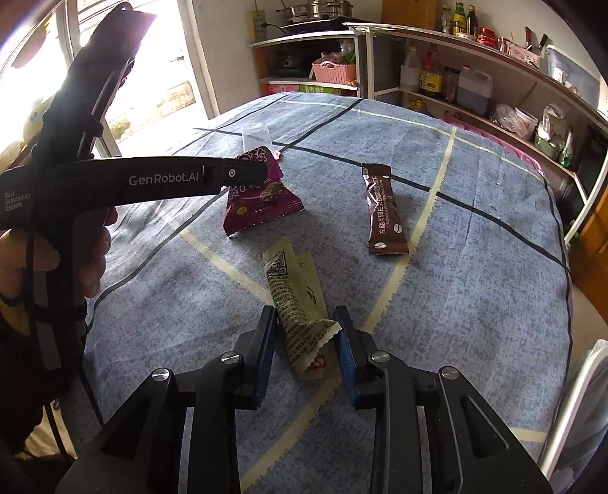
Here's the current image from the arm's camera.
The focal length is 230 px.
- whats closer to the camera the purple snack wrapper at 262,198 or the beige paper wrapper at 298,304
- the beige paper wrapper
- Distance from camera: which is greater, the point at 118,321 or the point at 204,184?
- the point at 118,321
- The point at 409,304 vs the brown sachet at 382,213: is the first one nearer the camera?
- yes
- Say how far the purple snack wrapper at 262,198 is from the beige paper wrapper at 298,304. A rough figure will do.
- 3 inches
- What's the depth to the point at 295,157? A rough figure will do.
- 9 inches
